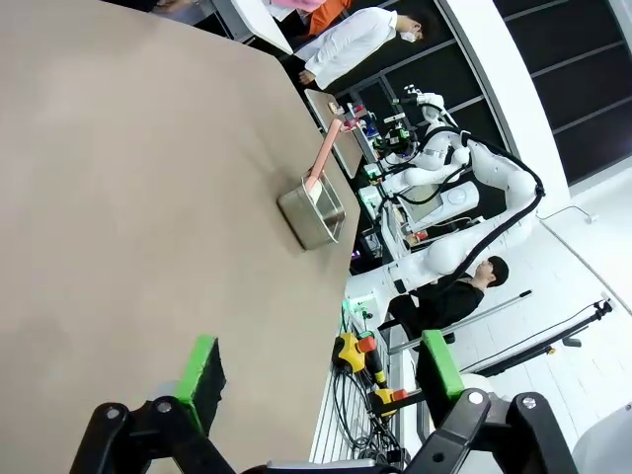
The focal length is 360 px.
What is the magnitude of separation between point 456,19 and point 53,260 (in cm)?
497.8

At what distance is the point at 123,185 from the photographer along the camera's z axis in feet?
0.93

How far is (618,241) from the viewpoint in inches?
114.69

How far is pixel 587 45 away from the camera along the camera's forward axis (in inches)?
129.49

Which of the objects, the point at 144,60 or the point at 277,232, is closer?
the point at 144,60

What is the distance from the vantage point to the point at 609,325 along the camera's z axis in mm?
2264

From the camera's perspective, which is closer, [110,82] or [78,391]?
[78,391]

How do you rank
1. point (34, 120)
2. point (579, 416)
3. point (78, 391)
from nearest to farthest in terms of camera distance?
point (78, 391), point (34, 120), point (579, 416)

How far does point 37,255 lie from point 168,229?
0.14 m

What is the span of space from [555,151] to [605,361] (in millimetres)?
3159

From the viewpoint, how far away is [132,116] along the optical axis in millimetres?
325

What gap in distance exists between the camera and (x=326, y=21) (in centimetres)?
277.6

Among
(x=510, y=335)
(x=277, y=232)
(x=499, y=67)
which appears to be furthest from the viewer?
(x=499, y=67)

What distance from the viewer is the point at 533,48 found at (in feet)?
11.77

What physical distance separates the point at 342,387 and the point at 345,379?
2.3 cm

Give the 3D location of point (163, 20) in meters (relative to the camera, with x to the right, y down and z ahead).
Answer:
(-0.243, -0.355, 0.461)

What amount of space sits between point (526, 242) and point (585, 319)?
402.3 centimetres

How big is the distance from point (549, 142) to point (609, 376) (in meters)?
3.35

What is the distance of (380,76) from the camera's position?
457.1 centimetres

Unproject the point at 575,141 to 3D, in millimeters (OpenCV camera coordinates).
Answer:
(3619, -1405, 3940)

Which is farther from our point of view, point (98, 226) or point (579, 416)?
point (579, 416)

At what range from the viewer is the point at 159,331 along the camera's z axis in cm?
25.9

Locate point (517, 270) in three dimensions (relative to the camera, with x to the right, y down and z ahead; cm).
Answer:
(235.6, 32.0, 371.9)
